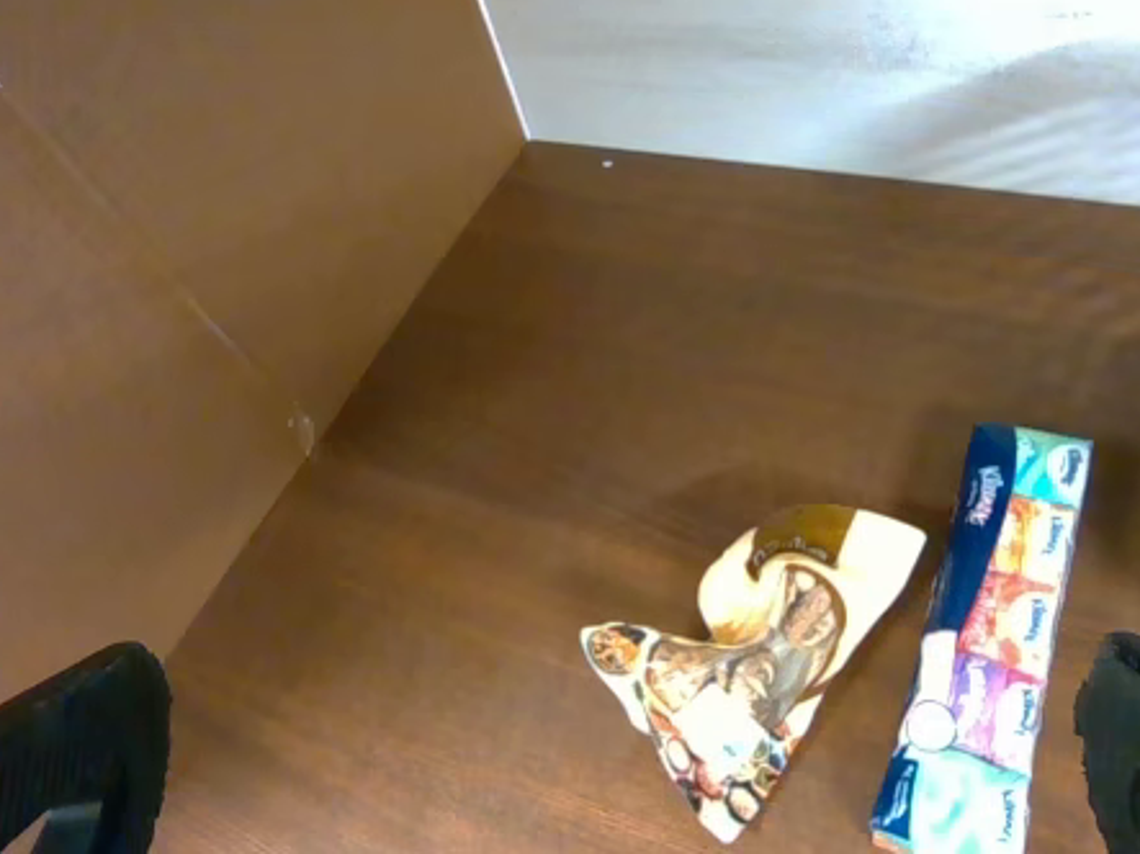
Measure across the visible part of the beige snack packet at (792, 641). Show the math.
True size ≈ 19.7 cm
Opposite edges: (652, 738), (918, 554)
Size in pixels = sqrt((918 - 652)^2 + (738 - 554)^2) = 323 px
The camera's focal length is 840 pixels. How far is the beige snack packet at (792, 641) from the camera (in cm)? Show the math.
Distance from the camera = focal length * true size / size in pixels = 840 * 19.7 / 323 = 51.2 cm
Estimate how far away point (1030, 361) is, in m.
0.64
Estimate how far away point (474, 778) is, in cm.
53.1
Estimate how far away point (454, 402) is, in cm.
72.0
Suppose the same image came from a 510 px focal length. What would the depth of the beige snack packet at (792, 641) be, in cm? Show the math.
Distance from the camera = focal length * true size / size in pixels = 510 * 19.7 / 323 = 31.1 cm
